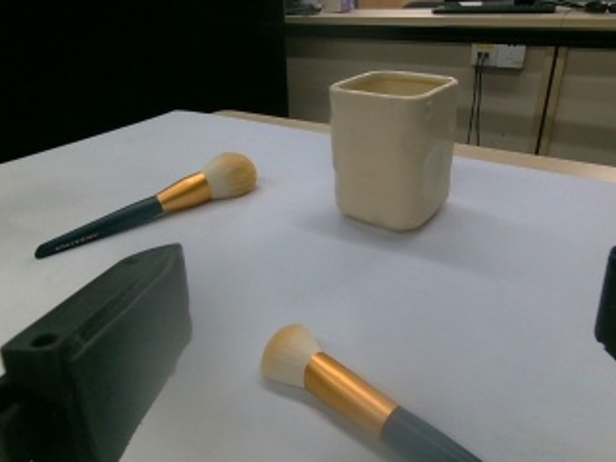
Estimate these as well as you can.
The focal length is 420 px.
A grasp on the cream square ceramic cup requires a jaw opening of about 0.10 m.
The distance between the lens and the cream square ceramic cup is 0.30 m.
